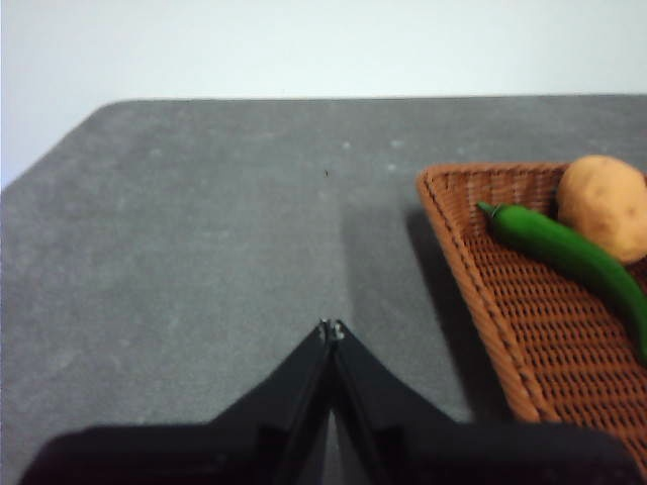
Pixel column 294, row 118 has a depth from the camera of 664 millimeters.
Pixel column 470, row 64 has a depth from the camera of 740 millimeters.
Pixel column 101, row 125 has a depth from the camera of 640 millimeters.
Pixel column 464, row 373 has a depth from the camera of 286 millimeters.
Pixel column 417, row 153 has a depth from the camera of 566 millimeters.
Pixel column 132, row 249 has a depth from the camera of 393 millimeters.
